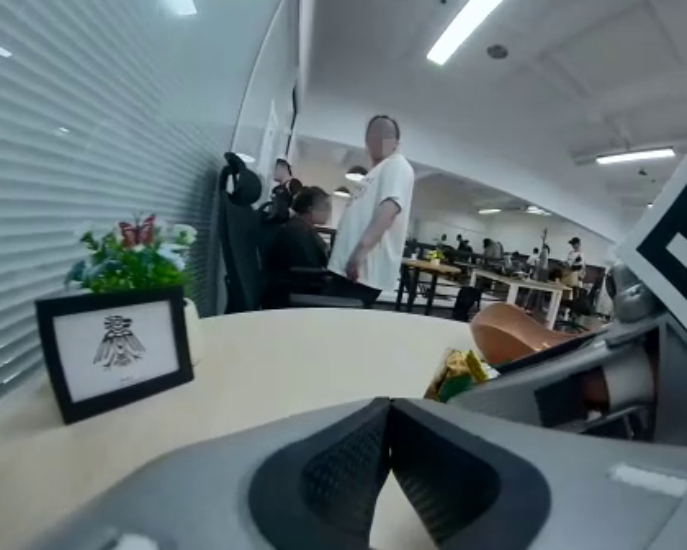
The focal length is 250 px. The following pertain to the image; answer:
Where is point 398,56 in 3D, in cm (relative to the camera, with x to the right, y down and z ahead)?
(61.4, -290.4, 260.1)

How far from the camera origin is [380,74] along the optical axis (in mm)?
2750

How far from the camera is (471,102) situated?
2.904 m

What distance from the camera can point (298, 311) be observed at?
22.62 inches

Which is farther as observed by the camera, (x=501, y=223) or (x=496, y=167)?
(x=501, y=223)

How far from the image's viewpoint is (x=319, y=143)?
3144 millimetres

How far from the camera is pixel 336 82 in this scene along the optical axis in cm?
279.0

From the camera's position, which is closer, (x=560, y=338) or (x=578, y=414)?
(x=578, y=414)

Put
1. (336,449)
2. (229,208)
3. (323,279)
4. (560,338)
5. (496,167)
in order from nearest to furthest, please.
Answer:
1. (336,449)
2. (560,338)
3. (229,208)
4. (323,279)
5. (496,167)

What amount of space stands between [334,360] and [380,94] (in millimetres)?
3591

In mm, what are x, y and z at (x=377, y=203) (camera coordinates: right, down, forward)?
(154, -340, 1143)

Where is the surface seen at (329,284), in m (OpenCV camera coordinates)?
(-0.073, 0.046, 1.283)

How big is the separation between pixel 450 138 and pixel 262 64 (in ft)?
9.781

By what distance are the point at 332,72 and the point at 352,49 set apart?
16.01 inches

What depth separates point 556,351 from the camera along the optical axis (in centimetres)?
13.7

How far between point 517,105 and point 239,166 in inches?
154.22

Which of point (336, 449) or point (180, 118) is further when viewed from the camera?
point (180, 118)

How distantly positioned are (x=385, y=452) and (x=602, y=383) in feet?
0.321

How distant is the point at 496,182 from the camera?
328.1 centimetres

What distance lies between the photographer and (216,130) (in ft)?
2.635

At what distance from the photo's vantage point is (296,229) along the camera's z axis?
150.6 cm

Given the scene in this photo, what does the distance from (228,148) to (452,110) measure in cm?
335.7

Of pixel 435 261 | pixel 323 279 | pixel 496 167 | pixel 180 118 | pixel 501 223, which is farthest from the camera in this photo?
pixel 501 223
